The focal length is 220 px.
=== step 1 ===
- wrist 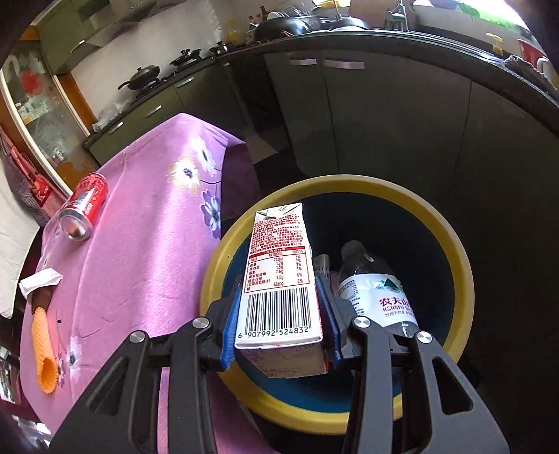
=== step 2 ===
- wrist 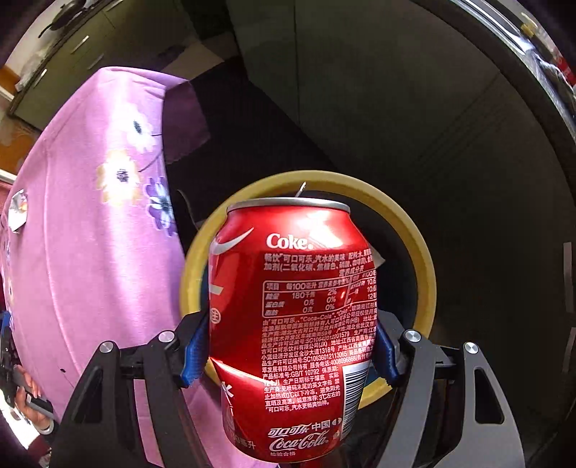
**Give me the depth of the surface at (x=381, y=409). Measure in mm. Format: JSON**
{"estimate_mm": 619}

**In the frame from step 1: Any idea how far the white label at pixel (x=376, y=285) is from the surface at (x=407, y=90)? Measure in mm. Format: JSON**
{"estimate_mm": 365}

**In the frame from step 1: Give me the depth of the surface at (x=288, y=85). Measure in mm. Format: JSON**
{"estimate_mm": 682}

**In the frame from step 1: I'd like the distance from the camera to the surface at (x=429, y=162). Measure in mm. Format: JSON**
{"estimate_mm": 340}

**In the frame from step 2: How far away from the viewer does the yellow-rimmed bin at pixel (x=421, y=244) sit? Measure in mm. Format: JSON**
{"estimate_mm": 171}

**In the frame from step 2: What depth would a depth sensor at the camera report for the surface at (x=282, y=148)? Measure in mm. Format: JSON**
{"estimate_mm": 821}

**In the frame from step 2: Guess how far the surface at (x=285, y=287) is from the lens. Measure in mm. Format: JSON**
{"estimate_mm": 71}

